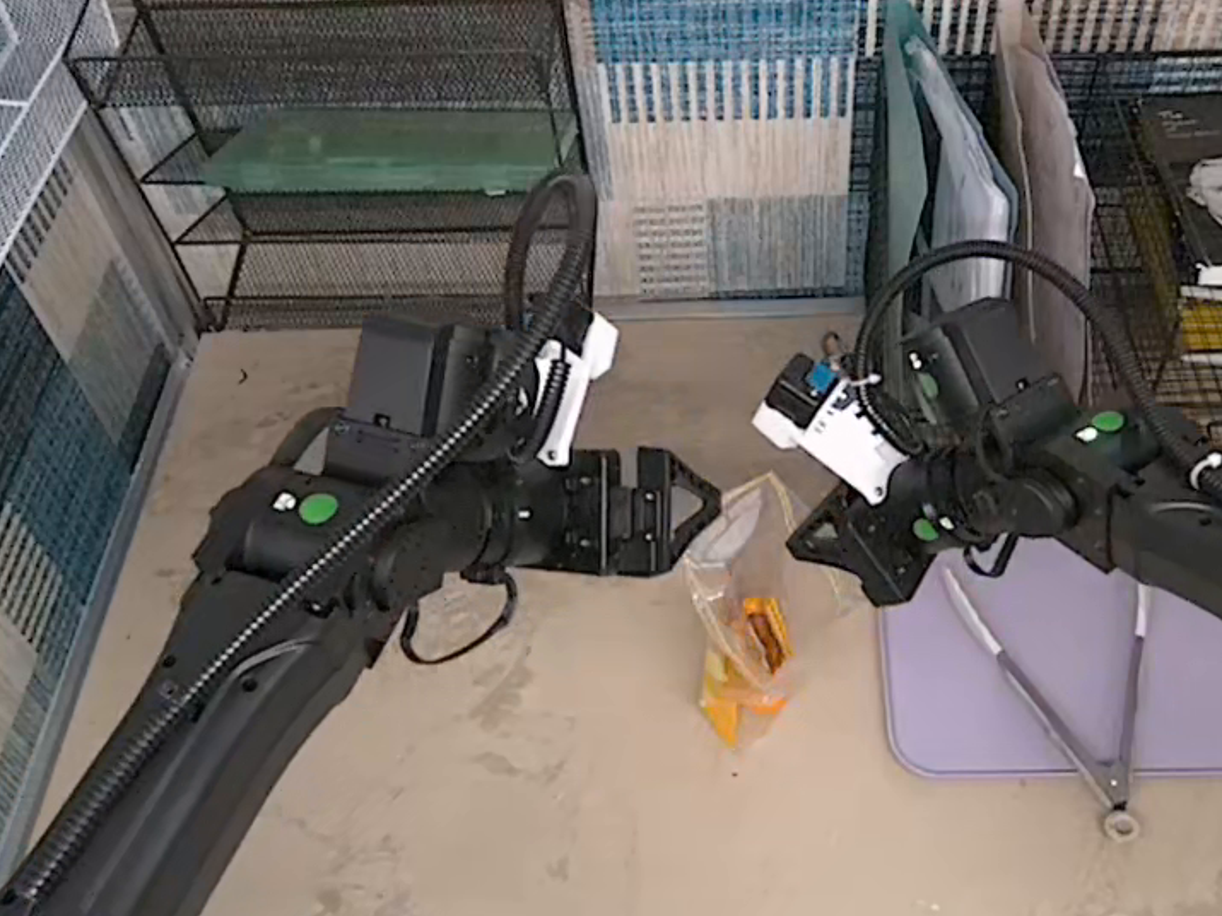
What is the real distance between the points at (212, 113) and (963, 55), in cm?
63.5
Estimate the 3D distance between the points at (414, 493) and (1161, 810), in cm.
63.7
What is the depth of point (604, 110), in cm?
111.0
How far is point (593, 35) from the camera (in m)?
1.053
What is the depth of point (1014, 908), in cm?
87.7
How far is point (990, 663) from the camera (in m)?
0.975
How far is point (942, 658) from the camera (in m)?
0.982
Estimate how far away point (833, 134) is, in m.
1.132
